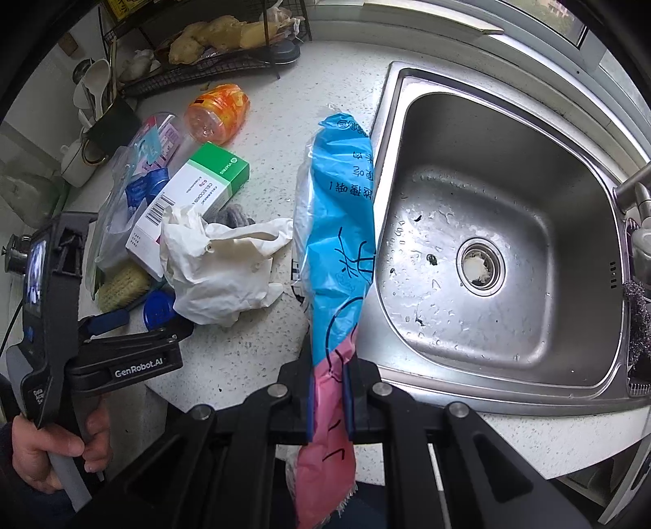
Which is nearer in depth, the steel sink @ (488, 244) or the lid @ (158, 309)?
lid
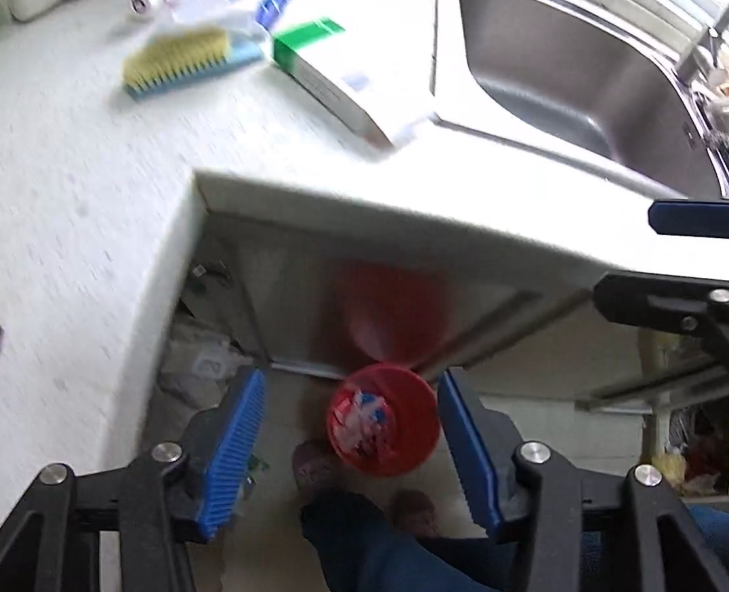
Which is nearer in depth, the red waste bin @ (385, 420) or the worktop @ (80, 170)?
worktop
